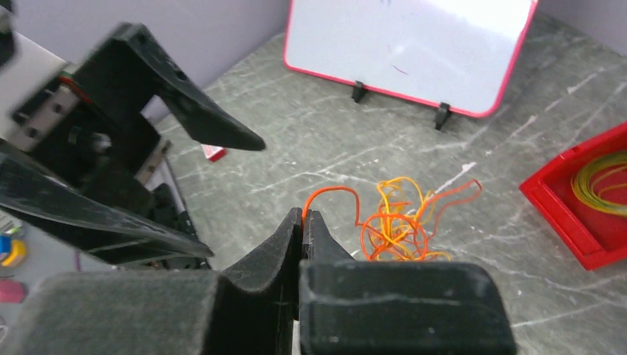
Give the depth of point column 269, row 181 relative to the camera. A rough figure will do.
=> 0.57 meters from the camera.
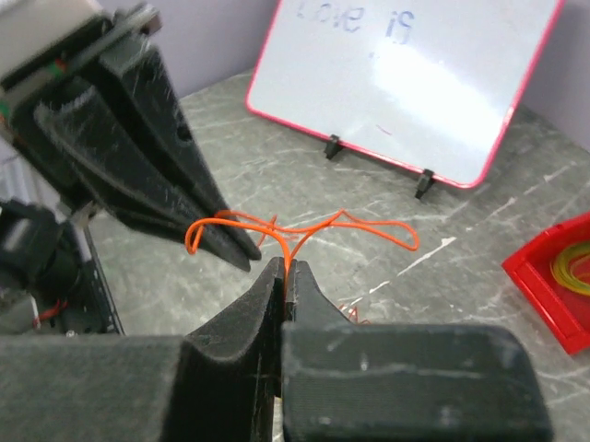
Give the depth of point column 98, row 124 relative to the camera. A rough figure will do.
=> 0.16 meters from the camera.
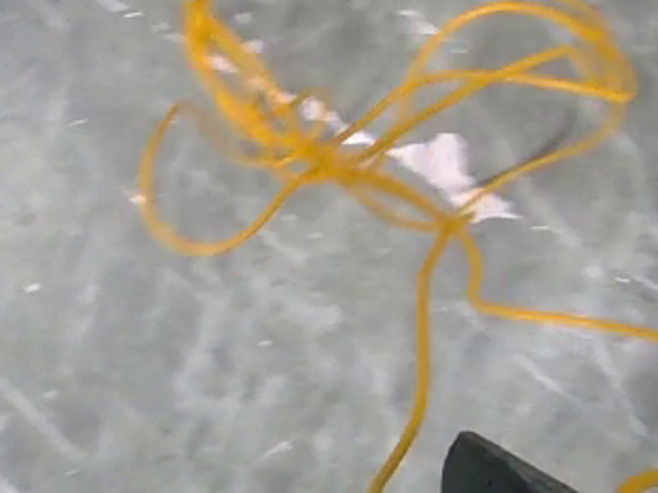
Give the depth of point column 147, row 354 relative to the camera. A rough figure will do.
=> 0.30 meters from the camera.
